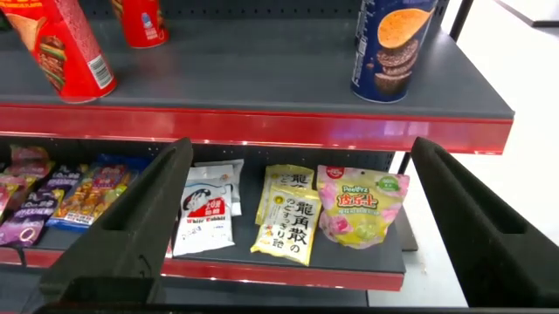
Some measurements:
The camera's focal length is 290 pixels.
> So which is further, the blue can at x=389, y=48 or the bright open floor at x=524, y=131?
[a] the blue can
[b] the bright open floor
b
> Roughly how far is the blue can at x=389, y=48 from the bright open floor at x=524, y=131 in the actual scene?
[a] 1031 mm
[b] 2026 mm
b
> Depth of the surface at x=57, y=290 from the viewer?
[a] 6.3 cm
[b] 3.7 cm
a
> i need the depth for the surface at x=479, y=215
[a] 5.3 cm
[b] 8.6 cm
b
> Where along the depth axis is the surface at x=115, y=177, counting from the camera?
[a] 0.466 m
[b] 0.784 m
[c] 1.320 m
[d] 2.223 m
b
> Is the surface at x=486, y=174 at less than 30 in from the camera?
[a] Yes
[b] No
b
